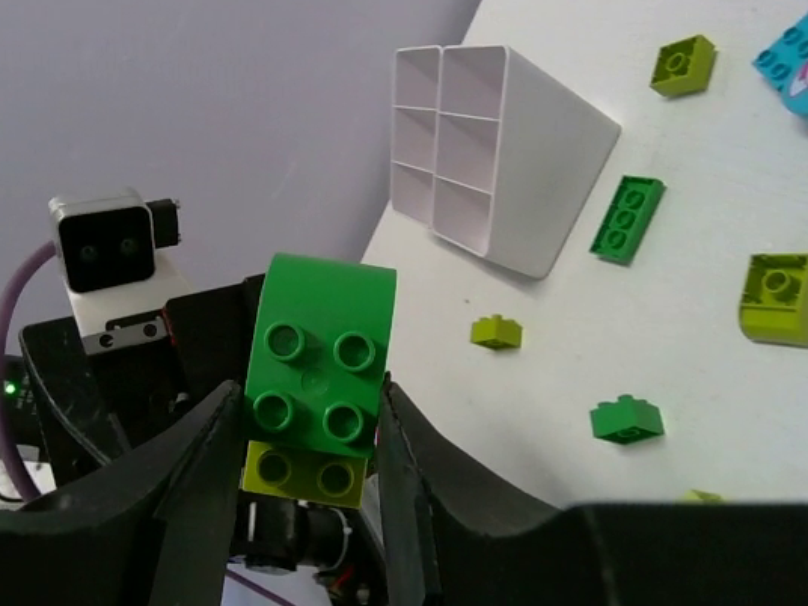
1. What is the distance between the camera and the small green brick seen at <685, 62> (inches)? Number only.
16.6
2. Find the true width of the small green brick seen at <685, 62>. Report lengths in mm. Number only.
39
